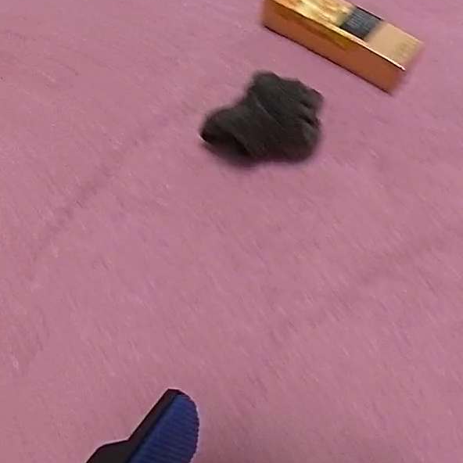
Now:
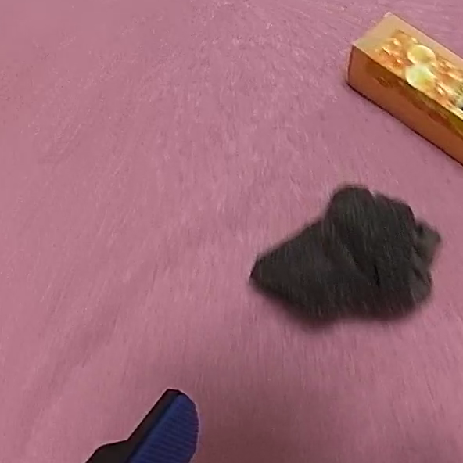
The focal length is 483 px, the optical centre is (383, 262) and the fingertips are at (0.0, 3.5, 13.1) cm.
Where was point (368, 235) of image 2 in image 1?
[272, 91]
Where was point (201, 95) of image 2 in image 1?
[159, 39]
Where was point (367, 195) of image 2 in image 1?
[274, 76]
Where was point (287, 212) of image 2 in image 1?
[223, 100]
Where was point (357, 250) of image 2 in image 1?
[265, 101]
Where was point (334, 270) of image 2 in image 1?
[251, 112]
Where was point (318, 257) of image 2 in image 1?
[242, 109]
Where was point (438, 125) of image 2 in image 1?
[323, 41]
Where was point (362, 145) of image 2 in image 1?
[273, 59]
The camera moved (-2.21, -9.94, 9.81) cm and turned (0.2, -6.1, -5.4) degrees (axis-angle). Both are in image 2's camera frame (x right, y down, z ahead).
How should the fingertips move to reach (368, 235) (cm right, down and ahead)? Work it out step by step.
Same point in image 1: (272, 91)
Lens distortion: too large to triangulate
Estimated depth ≈ 19.7 cm
Right of the camera = (x - centre x) × depth / focal length = (368 - 383) × 19.7 / 483 = -0.6 cm
Down from the camera = (y - centre y) × depth / focal length = (235 - 262) × 19.7 / 483 = -1.1 cm
From the fingertips = (right, down, depth) - fingertips = (-0.6, -1.1, 19.7) - (0.0, 3.5, 13.1) = (-0.6, -4.6, 6.6) cm
Would closing now pinch that exact spot? no
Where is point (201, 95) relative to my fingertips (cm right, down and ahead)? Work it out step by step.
Same point in image 1: (159, 39)
Lens distortion: too large to triangulate
Estimated depth ≈ 24.9 cm
Right of the camera ≈ -10.3 cm
Down from the camera ≈ -9.5 cm
From the fingertips = (right, down, depth) - fingertips = (-10.3, -9.5, 24.9) - (0.0, 3.5, 13.1) = (-10.3, -13.0, 11.8) cm
Would closing now pinch that exact spot? no
